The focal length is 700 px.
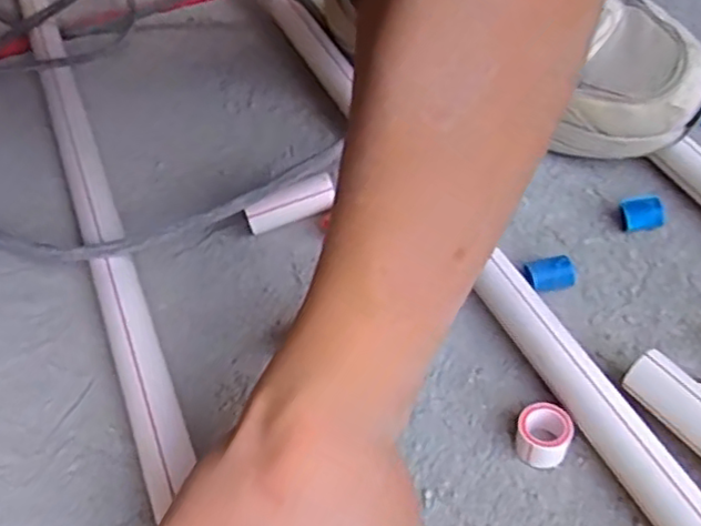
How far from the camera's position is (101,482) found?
36.2 cm

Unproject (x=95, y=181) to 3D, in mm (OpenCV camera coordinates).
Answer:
(-171, -55, 476)

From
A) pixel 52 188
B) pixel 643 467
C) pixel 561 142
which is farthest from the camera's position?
pixel 52 188

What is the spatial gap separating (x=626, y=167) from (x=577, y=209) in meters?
0.046

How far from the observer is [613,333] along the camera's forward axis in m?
0.383

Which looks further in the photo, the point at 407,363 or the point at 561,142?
the point at 561,142

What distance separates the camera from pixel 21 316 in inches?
17.28

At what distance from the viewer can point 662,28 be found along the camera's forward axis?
1.395ft

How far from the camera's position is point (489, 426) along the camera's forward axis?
1.168ft

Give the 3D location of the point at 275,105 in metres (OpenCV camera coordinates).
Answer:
(-0.059, -0.123, 0.555)

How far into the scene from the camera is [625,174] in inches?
17.80

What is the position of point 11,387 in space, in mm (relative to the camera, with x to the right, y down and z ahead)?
(-195, 72, 408)

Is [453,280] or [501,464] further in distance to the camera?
[501,464]

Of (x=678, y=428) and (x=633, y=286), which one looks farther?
(x=633, y=286)

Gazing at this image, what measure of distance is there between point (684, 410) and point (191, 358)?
25.9 centimetres

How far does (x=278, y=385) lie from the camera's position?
0.819 ft

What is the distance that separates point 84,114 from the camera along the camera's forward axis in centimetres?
55.1

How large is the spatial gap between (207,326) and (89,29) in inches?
14.47

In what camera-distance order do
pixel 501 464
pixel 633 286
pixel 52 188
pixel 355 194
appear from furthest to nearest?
1. pixel 52 188
2. pixel 633 286
3. pixel 501 464
4. pixel 355 194

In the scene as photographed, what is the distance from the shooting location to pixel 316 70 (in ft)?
1.750

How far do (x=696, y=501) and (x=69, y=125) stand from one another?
18.65 inches

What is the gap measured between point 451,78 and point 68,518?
285 mm

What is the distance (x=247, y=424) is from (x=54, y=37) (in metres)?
0.485
